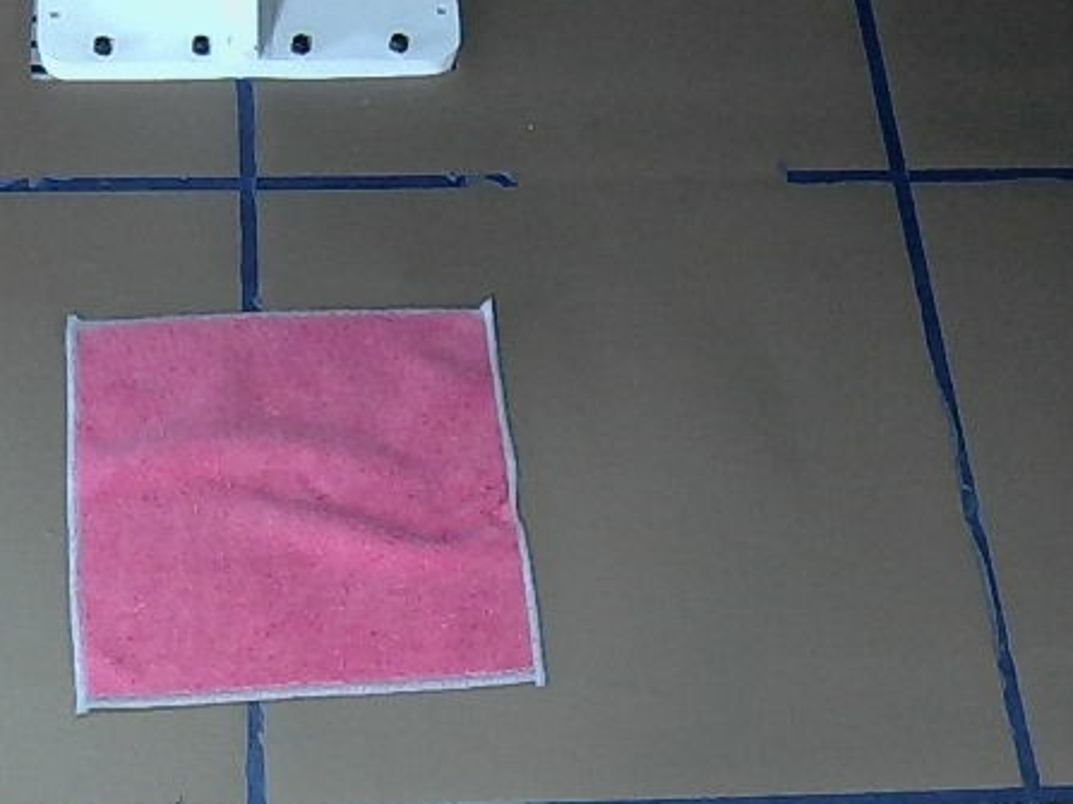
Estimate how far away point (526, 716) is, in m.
0.861
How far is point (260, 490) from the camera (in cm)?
90.3
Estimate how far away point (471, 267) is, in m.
0.980
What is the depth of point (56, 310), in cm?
95.5
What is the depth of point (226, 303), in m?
0.958
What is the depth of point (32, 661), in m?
0.865
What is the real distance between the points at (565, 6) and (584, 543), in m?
0.385
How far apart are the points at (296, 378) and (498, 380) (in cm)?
11.6
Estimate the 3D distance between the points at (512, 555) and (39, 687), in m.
0.261
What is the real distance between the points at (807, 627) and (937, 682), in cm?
7.4
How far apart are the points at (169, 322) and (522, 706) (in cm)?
30.3
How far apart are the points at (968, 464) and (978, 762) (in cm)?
17.6
